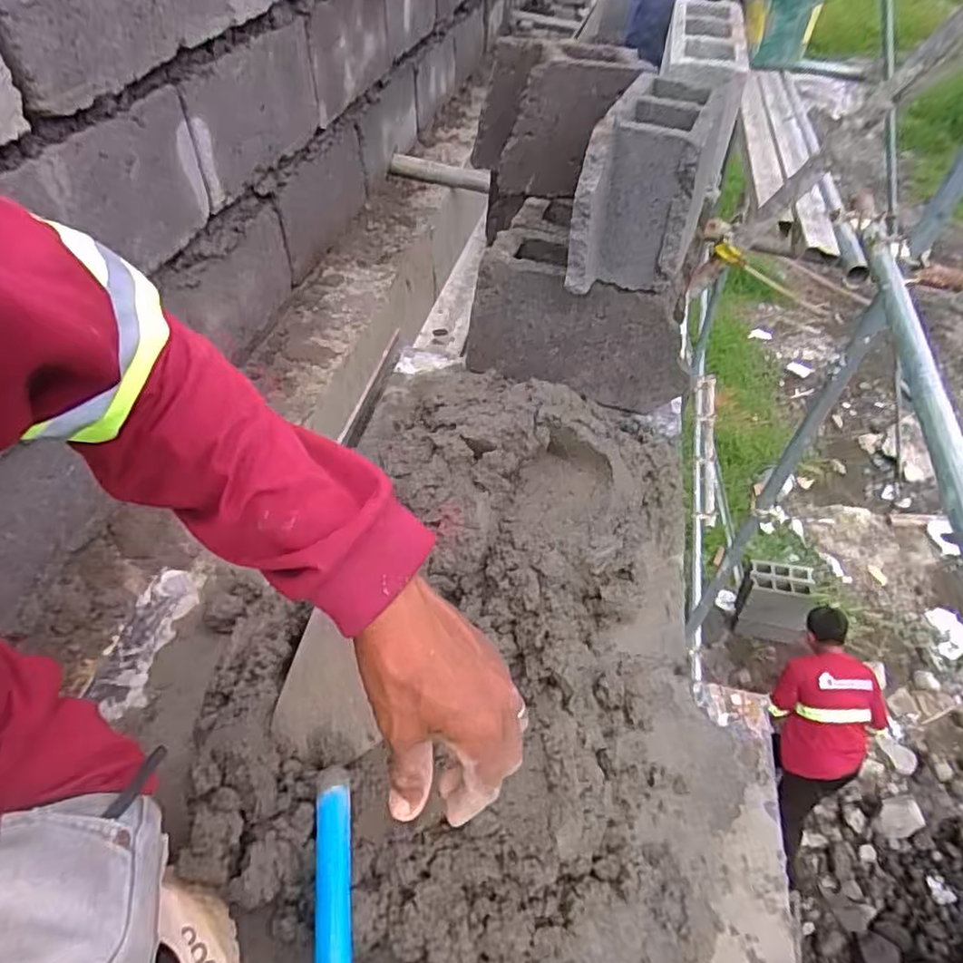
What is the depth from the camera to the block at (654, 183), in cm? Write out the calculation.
Opposite edges: (648, 72), (584, 295)
True size across the view ≈ 30.3 cm
Size in pixels = √((648 − 584)² + (295 − 72)²) = 232 px
Focal length ≈ 650 px
Distance = focal length × true size / size in pixels = 650 × 30.3 / 232 = 84.9 cm
